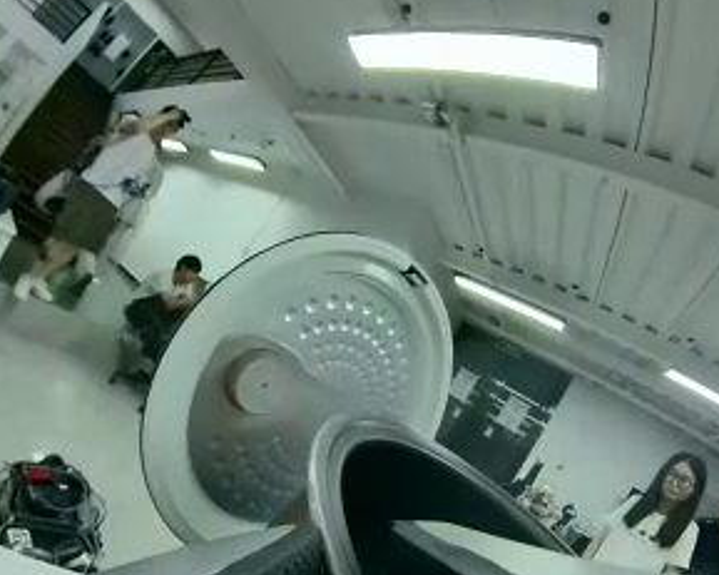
Which has the lower depth value, the point at (x=364, y=170) or the point at (x=391, y=123)?
[a] the point at (x=364, y=170)
[b] the point at (x=391, y=123)
b
in the picture how much farther away the point at (x=282, y=175) is than the point at (x=431, y=155)
[a] 1.60 m
[b] 2.66 m
[c] 4.42 m
a
Estimate the distance between the camera and the point at (x=242, y=235).
[a] 8.19 m
[b] 1.21 m
[c] 2.29 m
[d] 4.33 m
d
Which object lies further away from the lens, the point at (x=459, y=70) or the point at (x=53, y=342)?
[a] the point at (x=459, y=70)
[b] the point at (x=53, y=342)
b
How far off is the point at (x=431, y=155) from the point at (x=364, y=170)?
[a] 0.43 m
[b] 0.28 m
[c] 1.01 m
[d] 0.65 m
c
